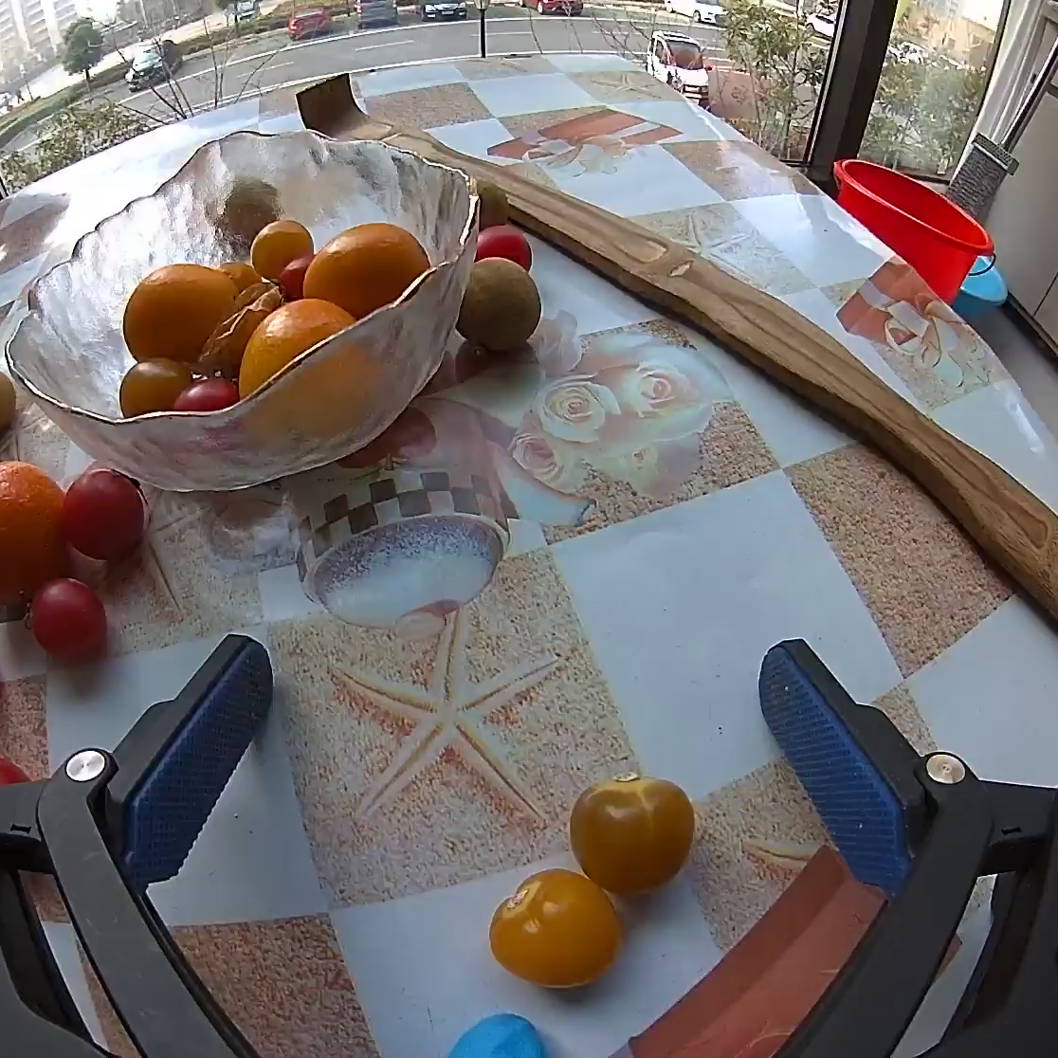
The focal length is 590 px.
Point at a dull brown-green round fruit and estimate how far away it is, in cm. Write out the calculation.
Position in the image: (499, 311)
Edge pixels: (488, 350), (515, 263)
Size in the image = sqrt((515 - 488)^2 + (350 - 263)^2) = 91 px
Physical size ≈ 2.6 cm
Distance = focal length * physical size / size in the image = 590 * 2.6 / 91 = 16.9 cm
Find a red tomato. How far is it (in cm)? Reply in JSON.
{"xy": [67, 614], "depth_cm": 10.2}
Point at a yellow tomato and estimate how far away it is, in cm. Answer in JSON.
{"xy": [630, 824], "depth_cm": 8.0}
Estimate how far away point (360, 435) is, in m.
0.126
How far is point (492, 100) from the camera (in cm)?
29.6
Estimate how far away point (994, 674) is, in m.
0.105
